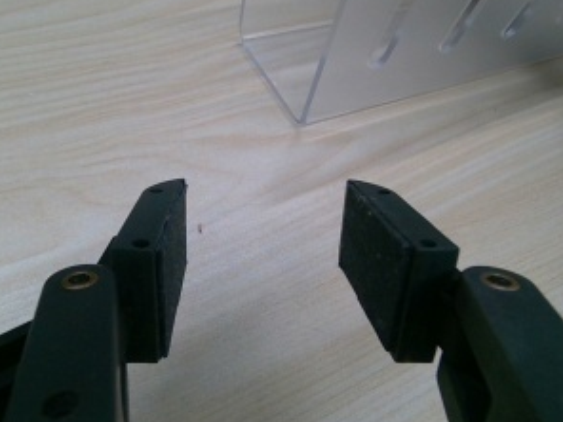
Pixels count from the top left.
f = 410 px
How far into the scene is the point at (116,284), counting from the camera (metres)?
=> 0.074
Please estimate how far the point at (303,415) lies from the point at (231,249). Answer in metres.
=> 0.059
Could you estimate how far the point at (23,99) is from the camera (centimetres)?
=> 16.6
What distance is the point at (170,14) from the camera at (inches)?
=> 8.5
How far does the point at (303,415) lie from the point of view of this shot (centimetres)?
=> 12.4
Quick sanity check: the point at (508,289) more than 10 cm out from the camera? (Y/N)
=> N
